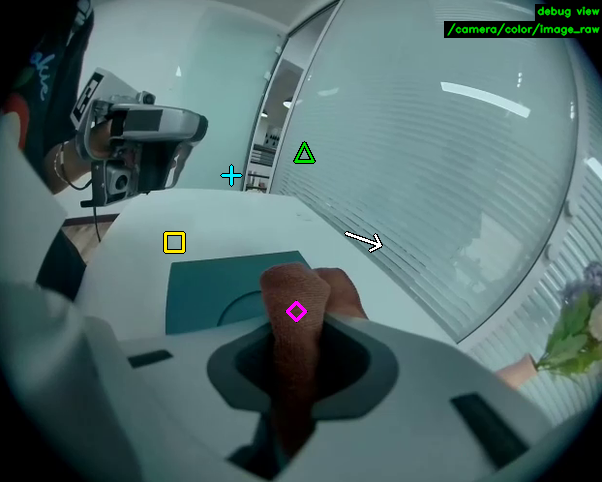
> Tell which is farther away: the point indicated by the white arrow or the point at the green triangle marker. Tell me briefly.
It would be the point at the green triangle marker.
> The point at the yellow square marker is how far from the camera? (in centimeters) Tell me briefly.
Roughly 23.2 centimetres from the viewpoint.
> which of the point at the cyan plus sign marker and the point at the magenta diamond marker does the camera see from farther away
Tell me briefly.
The point at the cyan plus sign marker, it's more distant.
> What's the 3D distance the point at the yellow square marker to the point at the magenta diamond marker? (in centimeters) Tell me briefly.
That's roughly 29.0 centimetres.
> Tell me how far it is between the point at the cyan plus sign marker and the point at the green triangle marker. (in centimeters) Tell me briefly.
It comes to 126.8 centimetres.
